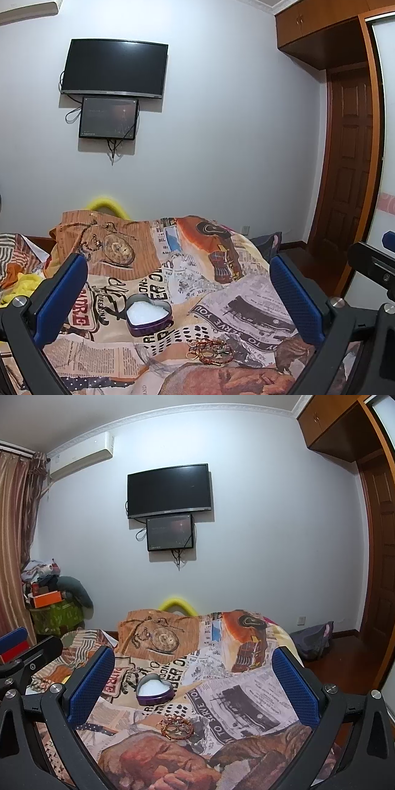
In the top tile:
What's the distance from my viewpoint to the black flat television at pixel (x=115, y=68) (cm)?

122.5 centimeters

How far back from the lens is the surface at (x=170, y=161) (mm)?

1591 millimeters

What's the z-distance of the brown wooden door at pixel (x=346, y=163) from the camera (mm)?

1728 millimeters

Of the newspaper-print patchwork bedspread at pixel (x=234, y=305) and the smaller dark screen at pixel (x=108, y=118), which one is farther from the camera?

The smaller dark screen

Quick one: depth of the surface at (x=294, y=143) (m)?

1.950 meters

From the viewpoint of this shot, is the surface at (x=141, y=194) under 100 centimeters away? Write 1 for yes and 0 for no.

0

